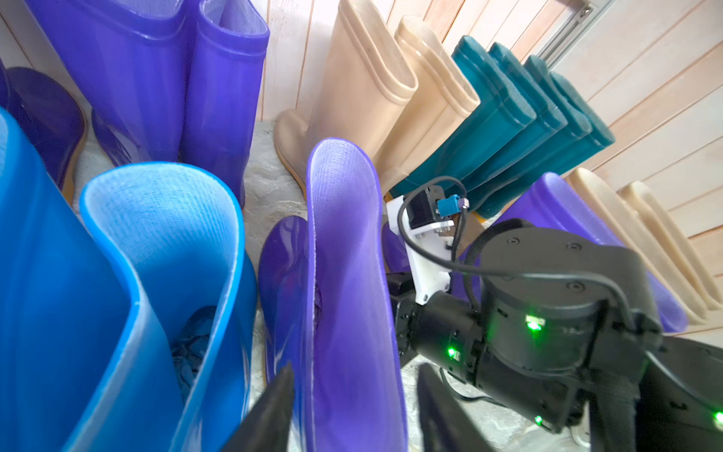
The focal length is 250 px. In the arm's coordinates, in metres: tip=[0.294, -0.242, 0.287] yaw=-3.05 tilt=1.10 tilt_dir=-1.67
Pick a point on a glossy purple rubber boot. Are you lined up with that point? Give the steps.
Glossy purple rubber boot: pixel (232, 36)
Where the gripper would land if lowered straight down: (351, 375)
Offset right in the image ~ -0.092 m
Offset up in the image ~ 0.192 m
Image right, in the arm's axes = (cos(yaw), sin(yaw)) = (cos(-3.05), sin(-3.05)) = (-0.996, -0.091)
Image up, in the arm's axes = (-sin(yaw), cos(yaw)) = (0.091, -0.996)
Move = offset right * image right + offset up * image up = -0.092 * (-0.996, -0.091) + 0.192 * (0.091, -0.996) = (0.109, -0.183) m
Goal = tip + move = (0.294, -0.242) + (0.109, -0.183) = (0.403, -0.425) m
Length of the move = sqrt(0.109**2 + (-0.183)**2) = 0.213 m
Lined up (within 0.02 m)? 0.213 >= 0.02, so no
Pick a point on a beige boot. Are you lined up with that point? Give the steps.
Beige boot: pixel (370, 80)
Where the gripper would land if lowered straight down: (351, 375)
Offset right in the image ~ 0.022 m
Offset up in the image ~ 0.245 m
Image right, in the arm's axes = (cos(yaw), sin(yaw)) = (cos(-3.05), sin(-3.05)) = (-0.996, -0.091)
Image up, in the arm's axes = (-sin(yaw), cos(yaw)) = (0.091, -0.996)
Move = offset right * image right + offset up * image up = 0.022 * (-0.996, -0.091) + 0.245 * (0.091, -0.996) = (0.000, -0.246) m
Goal = tip + move = (0.294, -0.242) + (0.000, -0.246) = (0.294, -0.488) m
Length of the move = sqrt(0.000**2 + (-0.246)**2) = 0.246 m
Lined up (within 0.02 m)? 0.246 >= 0.02, so no
